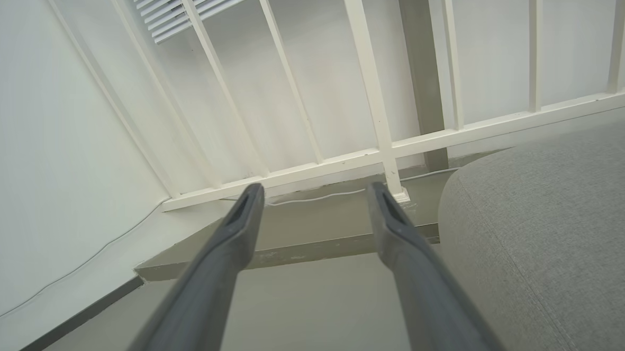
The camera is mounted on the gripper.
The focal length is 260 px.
How far is the white railing at column 369, row 154 from me, looking through this camera? Tell me briefly.
Answer: 769 millimetres from the camera.
what depth is the surface at column 150, row 118 at
Tell me briefly.
Answer: 897 millimetres or so.
Which object, the surface at column 541, row 153 or the surface at column 466, row 173, has more distance to the camera? Tell me briefly.
Answer: the surface at column 466, row 173
Between the surface at column 573, row 75 and the surface at column 90, row 295, how much farther out is the latter? Tell me briefly.
Answer: My estimate is 127 millimetres.
Need the closer of the surface at column 403, row 142 and the surface at column 120, row 297 to the camera. Tell me briefly.
Answer: The surface at column 403, row 142, by the look of it.
So how far is the surface at column 150, row 118 from the white railing at column 369, row 154? Tell me briefly.
Answer: About 768 millimetres.
Say how far the surface at column 541, row 153 is from the surface at column 90, row 295. Tell me briefly.
Answer: Just about 1351 millimetres.
how far the surface at column 466, row 173 from the surface at column 403, row 142
Tell me briefly.
Answer: Roughly 338 millimetres.
